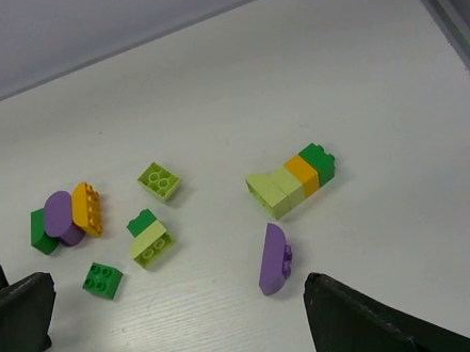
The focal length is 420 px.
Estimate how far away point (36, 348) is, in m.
0.13
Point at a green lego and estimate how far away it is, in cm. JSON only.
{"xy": [102, 278], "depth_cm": 45.2}
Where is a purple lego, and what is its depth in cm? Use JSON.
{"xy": [276, 265], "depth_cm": 38.1}
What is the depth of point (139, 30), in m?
0.64
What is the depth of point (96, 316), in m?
0.46
